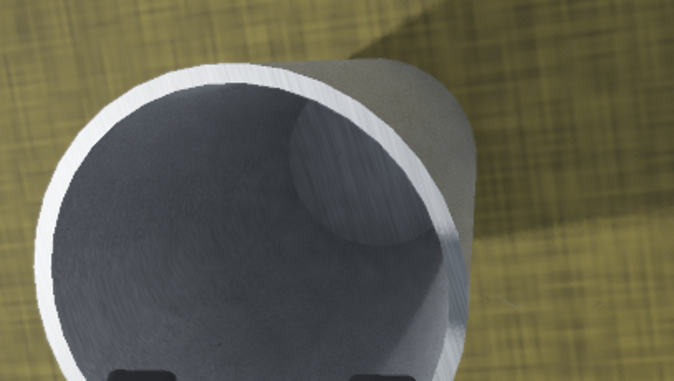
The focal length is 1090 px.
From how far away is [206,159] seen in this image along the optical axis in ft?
0.758

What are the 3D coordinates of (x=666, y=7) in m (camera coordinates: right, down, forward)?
(0.078, -0.043, 0.254)

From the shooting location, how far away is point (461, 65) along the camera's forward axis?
269 millimetres

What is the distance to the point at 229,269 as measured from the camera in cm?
23.8

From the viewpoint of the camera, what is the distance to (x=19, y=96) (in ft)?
0.981

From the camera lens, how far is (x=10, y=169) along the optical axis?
0.305 meters

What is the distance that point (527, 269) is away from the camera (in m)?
0.276

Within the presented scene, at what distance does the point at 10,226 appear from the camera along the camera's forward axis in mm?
309

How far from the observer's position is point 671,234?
266mm

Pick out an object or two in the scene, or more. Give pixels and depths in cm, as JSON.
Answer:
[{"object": "cup", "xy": [264, 257], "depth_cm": 25.2}]
